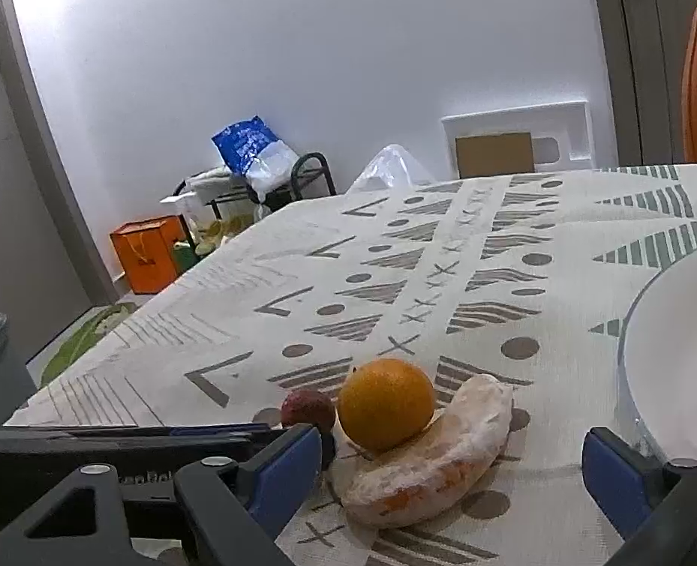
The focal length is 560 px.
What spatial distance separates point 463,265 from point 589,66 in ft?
4.484

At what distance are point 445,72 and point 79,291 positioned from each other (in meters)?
2.091

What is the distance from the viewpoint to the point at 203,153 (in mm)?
2224

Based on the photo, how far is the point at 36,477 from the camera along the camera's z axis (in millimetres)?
129

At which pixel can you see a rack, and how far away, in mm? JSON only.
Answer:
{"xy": [298, 176], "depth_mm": 1939}

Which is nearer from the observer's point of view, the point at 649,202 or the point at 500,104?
the point at 649,202

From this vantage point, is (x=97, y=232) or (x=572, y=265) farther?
(x=97, y=232)

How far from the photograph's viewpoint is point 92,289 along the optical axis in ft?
8.806

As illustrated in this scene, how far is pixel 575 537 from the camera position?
16.3 centimetres

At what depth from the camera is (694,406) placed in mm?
178

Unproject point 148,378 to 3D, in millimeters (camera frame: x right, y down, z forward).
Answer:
(-135, 61, 352)

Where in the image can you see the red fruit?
[308, 409]

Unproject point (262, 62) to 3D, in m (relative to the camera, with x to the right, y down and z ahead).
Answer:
(-0.334, -0.791, 1.909)

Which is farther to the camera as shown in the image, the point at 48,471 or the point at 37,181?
the point at 37,181

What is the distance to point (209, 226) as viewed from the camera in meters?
2.126

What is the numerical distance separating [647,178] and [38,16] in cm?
283.2

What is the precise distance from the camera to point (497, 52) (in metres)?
1.531

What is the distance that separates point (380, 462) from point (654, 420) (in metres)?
0.108

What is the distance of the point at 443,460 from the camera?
19.3 centimetres
